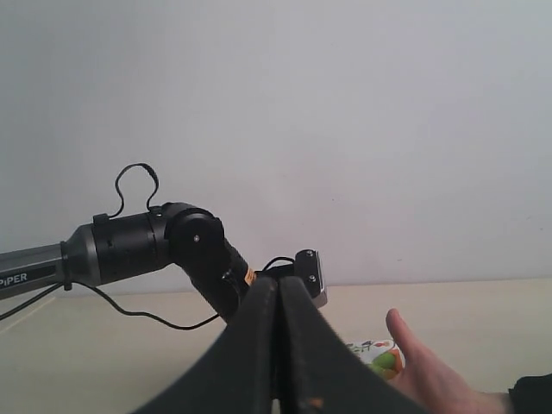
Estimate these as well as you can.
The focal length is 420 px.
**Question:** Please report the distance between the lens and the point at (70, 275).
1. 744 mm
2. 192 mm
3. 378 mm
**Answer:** 3. 378 mm

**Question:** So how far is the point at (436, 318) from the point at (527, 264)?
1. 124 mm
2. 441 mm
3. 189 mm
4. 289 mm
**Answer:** 3. 189 mm

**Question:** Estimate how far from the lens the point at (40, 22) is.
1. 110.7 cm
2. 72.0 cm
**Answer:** 2. 72.0 cm

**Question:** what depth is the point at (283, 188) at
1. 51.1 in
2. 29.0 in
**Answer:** 2. 29.0 in

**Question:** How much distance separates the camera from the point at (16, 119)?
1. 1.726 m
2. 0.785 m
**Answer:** 2. 0.785 m

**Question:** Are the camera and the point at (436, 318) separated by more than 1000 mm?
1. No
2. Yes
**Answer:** 1. No

